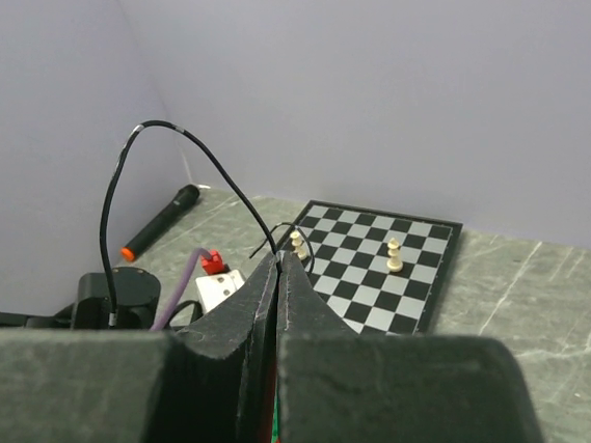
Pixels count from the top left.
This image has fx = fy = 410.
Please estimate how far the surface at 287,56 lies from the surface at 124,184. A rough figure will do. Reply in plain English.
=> Roughly 0.47 meters in a straight line.
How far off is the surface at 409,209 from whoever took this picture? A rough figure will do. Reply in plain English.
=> Maybe 0.79 meters.
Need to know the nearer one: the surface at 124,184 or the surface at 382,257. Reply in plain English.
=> Pretty sure it's the surface at 382,257.
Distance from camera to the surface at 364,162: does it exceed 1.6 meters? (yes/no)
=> no
